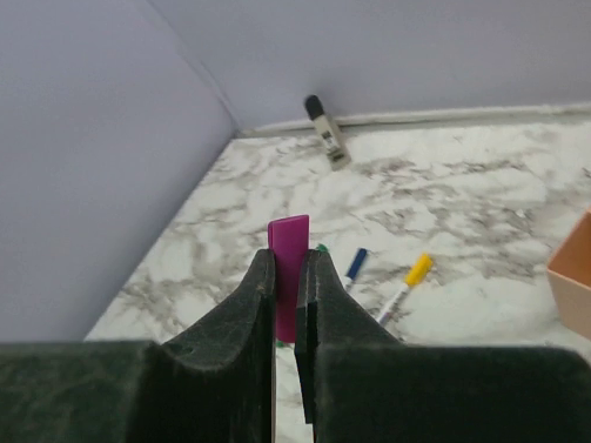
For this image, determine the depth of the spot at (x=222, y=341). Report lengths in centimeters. ~7.9 cm
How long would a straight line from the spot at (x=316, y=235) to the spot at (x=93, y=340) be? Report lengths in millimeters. ~396 mm
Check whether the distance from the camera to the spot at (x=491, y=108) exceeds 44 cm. Yes
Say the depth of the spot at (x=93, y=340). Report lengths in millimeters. ~738 mm
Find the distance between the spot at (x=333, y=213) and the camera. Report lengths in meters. ~0.641 m
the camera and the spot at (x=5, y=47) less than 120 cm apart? Yes
